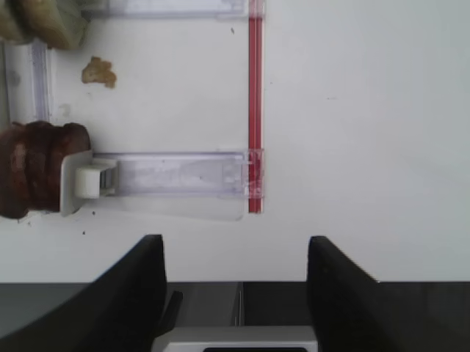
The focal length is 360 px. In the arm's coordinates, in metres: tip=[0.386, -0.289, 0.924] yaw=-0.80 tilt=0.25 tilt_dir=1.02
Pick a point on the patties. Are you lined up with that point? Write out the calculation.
Patties: at (36, 180)
Going straight down, the gripper lands at: (247, 178)
Offset right in the image ~ -0.132 m
Offset up in the image ~ 0.007 m
Image right, in the arm's axes = (cos(yaw), sin(yaw)) = (cos(-0.80), sin(-0.80)) = (0.697, -0.717)
Image up, in the arm's axes = (-sin(yaw), cos(yaw)) = (0.717, 0.697)
Move = offset right * image right + offset up * image up = -0.132 * (0.697, -0.717) + 0.007 * (0.717, 0.697) = (-0.087, 0.100) m
Goal = tip + move = (0.386, -0.289) + (-0.087, 0.100) = (0.299, -0.189) m
Distance to move = sqrt((-0.087)**2 + 0.100**2) = 0.133 m
Lined up (within 0.02 m)? 0.133 >= 0.02, so no
